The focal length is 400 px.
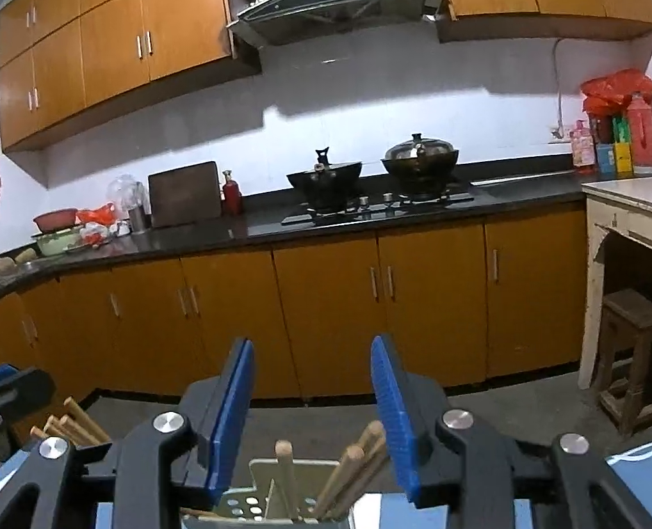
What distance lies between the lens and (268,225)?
1.56 metres

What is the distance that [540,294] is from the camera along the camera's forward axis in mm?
1326

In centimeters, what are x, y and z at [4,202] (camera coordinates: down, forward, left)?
(-35.6, 180.4, 196.5)

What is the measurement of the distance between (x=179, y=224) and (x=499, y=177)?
165.4cm

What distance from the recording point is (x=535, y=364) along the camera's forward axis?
1.42 metres

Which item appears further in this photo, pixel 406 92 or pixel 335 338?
pixel 406 92

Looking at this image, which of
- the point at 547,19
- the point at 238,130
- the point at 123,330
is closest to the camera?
the point at 547,19

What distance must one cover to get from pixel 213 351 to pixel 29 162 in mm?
1844

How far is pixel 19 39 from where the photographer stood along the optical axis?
1530 millimetres

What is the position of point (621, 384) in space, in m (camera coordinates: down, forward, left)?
(0.459, 1.121, -1.103)

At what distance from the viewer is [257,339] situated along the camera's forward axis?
1548 mm

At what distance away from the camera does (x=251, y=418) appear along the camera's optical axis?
5.203ft

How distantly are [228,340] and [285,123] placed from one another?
106.3 centimetres

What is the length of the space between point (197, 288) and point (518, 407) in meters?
1.35

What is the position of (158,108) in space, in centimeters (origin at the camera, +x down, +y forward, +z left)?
(-85.9, 192.6, 92.4)

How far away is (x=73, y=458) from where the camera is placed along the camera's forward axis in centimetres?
6.6

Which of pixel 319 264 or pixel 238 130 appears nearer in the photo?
pixel 319 264

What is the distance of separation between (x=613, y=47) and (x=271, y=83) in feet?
6.16

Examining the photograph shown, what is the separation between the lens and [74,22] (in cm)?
146.6

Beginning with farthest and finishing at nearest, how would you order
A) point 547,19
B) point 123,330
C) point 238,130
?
point 238,130 → point 123,330 → point 547,19

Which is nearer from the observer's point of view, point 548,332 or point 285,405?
point 548,332

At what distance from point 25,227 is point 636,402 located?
10.418 feet

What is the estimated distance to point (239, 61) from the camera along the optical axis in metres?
1.54
